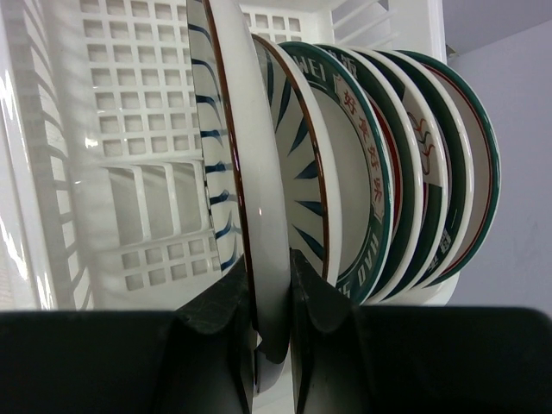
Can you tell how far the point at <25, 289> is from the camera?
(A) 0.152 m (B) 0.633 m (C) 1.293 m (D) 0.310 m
(A)
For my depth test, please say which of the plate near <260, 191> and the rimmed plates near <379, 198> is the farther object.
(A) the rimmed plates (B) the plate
(A)
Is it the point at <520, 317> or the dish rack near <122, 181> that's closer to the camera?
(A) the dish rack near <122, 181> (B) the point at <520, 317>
(B)
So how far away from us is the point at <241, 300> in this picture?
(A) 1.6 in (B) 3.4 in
(B)
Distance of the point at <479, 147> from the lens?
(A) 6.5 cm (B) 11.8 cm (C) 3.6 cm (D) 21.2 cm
(D)
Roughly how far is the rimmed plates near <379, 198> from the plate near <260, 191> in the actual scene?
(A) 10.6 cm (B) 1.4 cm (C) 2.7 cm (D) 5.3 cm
(A)
